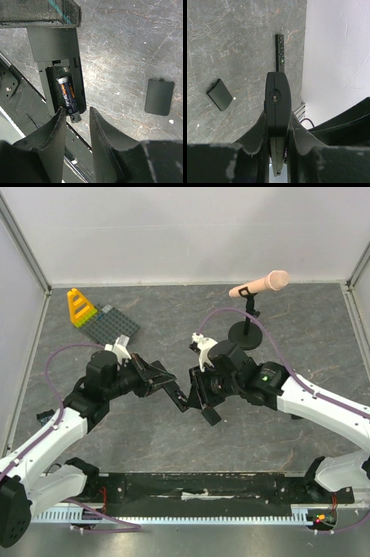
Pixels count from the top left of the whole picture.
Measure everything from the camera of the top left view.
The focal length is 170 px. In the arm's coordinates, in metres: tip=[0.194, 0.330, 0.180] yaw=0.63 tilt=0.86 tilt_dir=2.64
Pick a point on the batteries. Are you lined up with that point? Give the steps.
Batteries: pixel (67, 95)
Where the gripper would land, going straight down: (78, 110)
Gap right in the picture: about -0.007 m
Gap up in the picture: about 0.015 m
Picture right, in the arm's axes = (cos(yaw), sin(yaw)) = (cos(0.63), sin(0.63)) = (0.808, 0.589)
Picture up, in the arm's axes = (-sin(yaw), cos(yaw)) = (-0.589, 0.808)
Move = gap right * picture right + gap up * picture up = -0.007 * (0.808, 0.589) + 0.015 * (-0.589, 0.808) = (-0.014, 0.008) m
New position = tip + move = (0.194, 0.330) + (-0.014, 0.008) = (0.180, 0.338) m
Distance to move = sqrt((-0.014)^2 + 0.008^2) = 0.016 m
Lined up (within 0.02 m)? 0.016 < 0.02, so yes
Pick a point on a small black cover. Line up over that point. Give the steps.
Small black cover: pixel (159, 96)
Where the gripper would land, going straight down: (78, 110)
Gap right in the picture: about 0.065 m
Gap up in the picture: about -0.008 m (as if seen from straight overhead; perspective puts the point's pixel above the landing spot)
Picture right, in the arm's axes = (cos(yaw), sin(yaw)) = (cos(0.63), sin(0.63)) = (0.808, 0.589)
Picture up, in the arm's axes = (-sin(yaw), cos(yaw)) = (-0.589, 0.808)
Move = gap right * picture right + gap up * picture up = 0.065 * (0.808, 0.589) + (-0.008) * (-0.589, 0.808) = (0.057, 0.032) m
New position = tip + move = (0.194, 0.330) + (0.057, 0.032) = (0.251, 0.362) m
Distance to move = sqrt(0.057^2 + 0.032^2) = 0.065 m
Lined up already (within 0.02 m)? 0.065 >= 0.02, so no
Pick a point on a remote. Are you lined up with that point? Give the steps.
Remote: pixel (57, 45)
Where the gripper would land, going straight down: (78, 110)
Gap right in the picture: about -0.007 m
Gap up in the picture: about 0.055 m
Picture right, in the arm's axes = (cos(yaw), sin(yaw)) = (cos(0.63), sin(0.63)) = (0.808, 0.589)
Picture up, in the arm's axes = (-sin(yaw), cos(yaw)) = (-0.589, 0.808)
Move = gap right * picture right + gap up * picture up = -0.007 * (0.808, 0.589) + 0.055 * (-0.589, 0.808) = (-0.038, 0.040) m
New position = tip + move = (0.194, 0.330) + (-0.038, 0.040) = (0.156, 0.370) m
Distance to move = sqrt((-0.038)^2 + 0.040^2) = 0.055 m
Lined up (within 0.02 m)? 0.055 >= 0.02, so no
